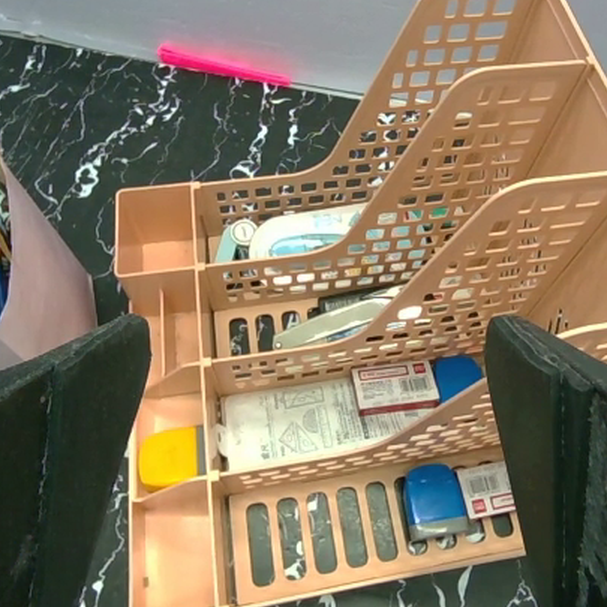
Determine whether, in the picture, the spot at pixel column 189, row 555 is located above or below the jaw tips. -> below
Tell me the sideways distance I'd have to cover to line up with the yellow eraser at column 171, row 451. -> 12.1 centimetres to the left
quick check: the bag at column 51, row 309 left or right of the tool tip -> left
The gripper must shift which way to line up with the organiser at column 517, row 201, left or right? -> right
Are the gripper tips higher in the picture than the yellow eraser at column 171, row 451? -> yes
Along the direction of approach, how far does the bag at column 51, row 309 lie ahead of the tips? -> roughly 13.9 centimetres
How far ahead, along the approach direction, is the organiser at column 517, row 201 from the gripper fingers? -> roughly 13.6 centimetres
